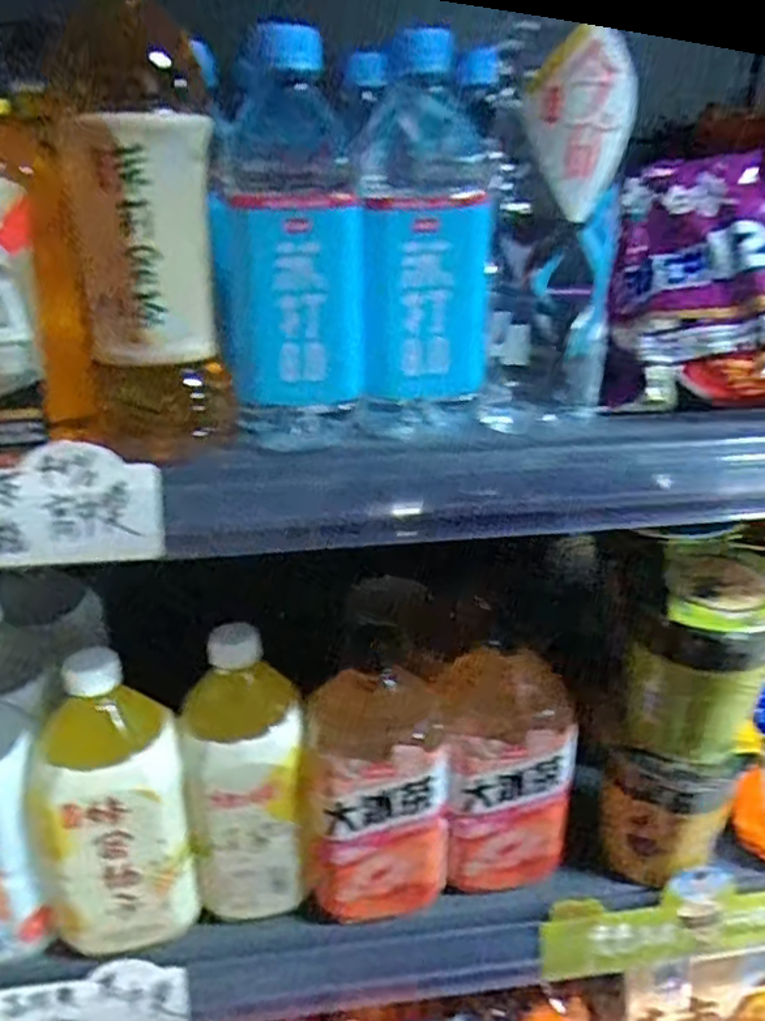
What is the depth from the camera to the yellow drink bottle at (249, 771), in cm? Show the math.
Opposite edges: (240, 622), (243, 920)
Real span parallel to the image plane: about 19.8 cm
Apparent span = sqrt((243 - 240)^2 + (920 - 622)^2) = 298 px
Focal length: about 780 px
Depth = focal length * real span / apparent span = 780 * 19.8 / 298 = 51.8 cm
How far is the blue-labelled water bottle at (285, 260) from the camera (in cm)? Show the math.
Opposite edges: (290, 23), (296, 447)
Real span parallel to the image plane: about 19.9 cm
Apparent span = sqrt((296 - 290)^2 + (447 - 23)^2) = 424 px
Depth = focal length * real span / apparent span = 780 * 19.9 / 424 = 36.6 cm
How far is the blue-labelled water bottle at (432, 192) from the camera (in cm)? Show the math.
Opposite edges: (418, 26), (432, 400)
Real span parallel to the image plane: about 17.6 cm
Apparent span = sqrt((432 - 418)^2 + (400 - 26)^2) = 374 px
Depth = focal length * real span / apparent span = 780 * 17.6 / 374 = 36.7 cm
